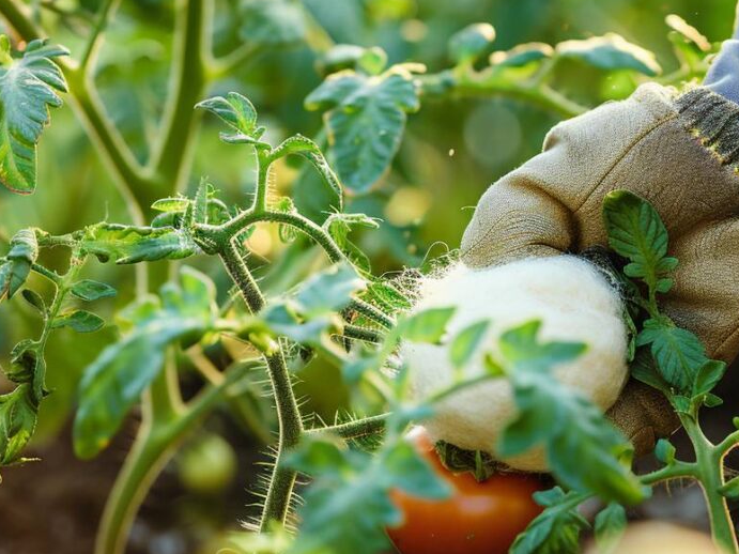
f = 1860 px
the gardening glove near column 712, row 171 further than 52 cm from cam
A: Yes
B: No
A
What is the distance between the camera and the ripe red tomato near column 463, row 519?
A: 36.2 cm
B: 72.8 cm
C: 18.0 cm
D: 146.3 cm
B
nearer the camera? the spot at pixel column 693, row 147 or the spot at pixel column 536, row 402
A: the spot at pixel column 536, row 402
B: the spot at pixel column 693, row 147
A
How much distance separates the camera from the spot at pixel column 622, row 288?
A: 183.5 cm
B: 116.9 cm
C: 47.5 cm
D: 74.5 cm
D
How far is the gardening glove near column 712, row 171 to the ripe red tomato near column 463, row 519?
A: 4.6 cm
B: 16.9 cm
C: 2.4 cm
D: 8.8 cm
B
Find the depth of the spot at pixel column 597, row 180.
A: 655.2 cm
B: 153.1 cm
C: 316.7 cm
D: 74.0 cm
D
